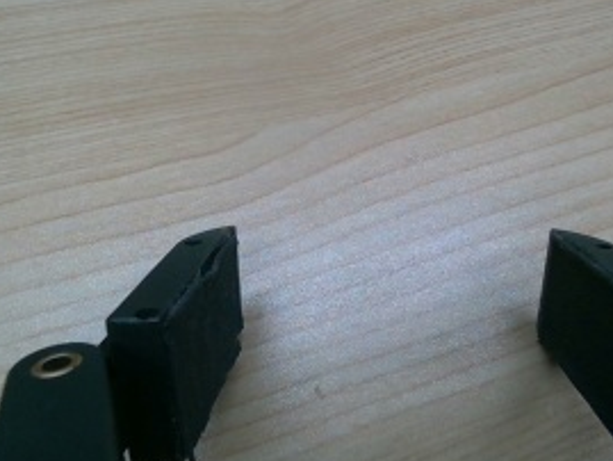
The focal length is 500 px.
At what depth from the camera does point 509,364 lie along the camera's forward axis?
10.1 cm

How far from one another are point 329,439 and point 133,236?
66 millimetres

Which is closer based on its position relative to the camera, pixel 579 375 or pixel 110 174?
pixel 579 375

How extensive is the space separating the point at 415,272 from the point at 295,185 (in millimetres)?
38

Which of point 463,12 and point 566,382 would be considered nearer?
point 566,382

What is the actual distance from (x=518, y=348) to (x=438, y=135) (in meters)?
0.060

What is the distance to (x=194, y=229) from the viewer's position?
0.403 feet

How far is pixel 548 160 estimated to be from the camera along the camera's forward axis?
12.6 centimetres

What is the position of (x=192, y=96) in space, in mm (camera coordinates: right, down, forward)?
(-32, -38, 145)

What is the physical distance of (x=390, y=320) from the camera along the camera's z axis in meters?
0.108

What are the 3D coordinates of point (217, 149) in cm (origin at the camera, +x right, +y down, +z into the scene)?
(-2.3, -2.2, 13.5)

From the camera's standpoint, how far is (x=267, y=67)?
0.489 feet

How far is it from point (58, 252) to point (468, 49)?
0.127 m

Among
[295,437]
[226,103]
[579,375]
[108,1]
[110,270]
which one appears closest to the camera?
[579,375]

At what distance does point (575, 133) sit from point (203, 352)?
4.47 inches

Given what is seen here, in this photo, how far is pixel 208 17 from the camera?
162 millimetres

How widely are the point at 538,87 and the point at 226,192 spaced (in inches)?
3.70

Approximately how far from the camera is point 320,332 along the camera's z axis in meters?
0.108

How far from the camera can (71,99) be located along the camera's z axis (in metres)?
0.147

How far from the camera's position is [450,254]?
0.377ft

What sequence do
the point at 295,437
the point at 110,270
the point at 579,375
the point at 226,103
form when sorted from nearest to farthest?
the point at 579,375 < the point at 295,437 < the point at 110,270 < the point at 226,103

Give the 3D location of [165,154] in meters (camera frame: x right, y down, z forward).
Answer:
(-0.037, -0.020, 0.135)

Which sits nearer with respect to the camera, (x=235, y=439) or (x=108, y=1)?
(x=235, y=439)
